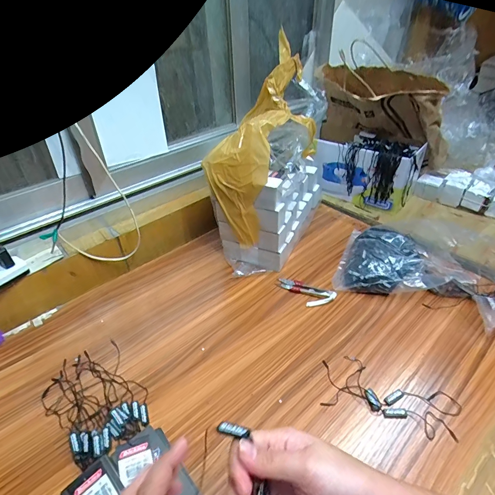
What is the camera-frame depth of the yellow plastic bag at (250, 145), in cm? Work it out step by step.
Edges: (281, 28), (247, 246)
Real size across the line of sight ≈ 39.2 cm
Size in pixels = √((281 - 247)² + (246 - 28)²) = 221 px
Focal length ≈ 340 px
Depth = focal length · real size / size in pixels = 340 · 39.2 / 221 = 60.3 cm
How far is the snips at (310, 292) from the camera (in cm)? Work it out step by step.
Edges: (277, 282), (336, 298)
Real size across the line of sight ≈ 10.6 cm
Size in pixels = √((336 - 277)² + (298 - 282)²) = 61 px
Depth = focal length · real size / size in pixels = 340 · 10.6 / 61 = 59.1 cm
